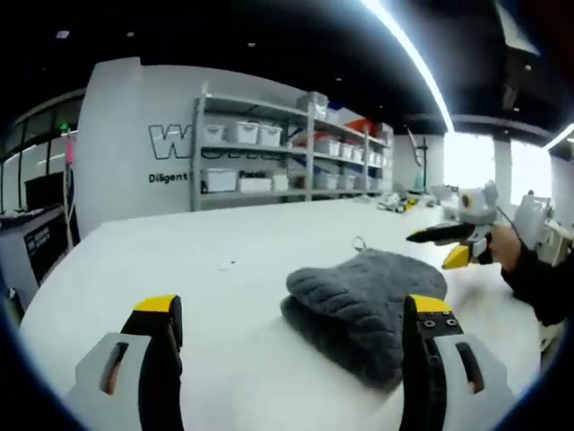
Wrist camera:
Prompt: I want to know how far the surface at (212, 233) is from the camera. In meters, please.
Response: 0.537 meters

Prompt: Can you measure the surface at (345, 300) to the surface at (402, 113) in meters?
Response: 5.144 meters

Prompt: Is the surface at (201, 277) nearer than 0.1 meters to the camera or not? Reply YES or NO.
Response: NO

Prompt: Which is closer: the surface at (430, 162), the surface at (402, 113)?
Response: the surface at (402, 113)

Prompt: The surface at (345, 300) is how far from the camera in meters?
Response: 0.162 meters

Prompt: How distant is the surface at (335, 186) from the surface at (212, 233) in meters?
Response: 2.876 meters

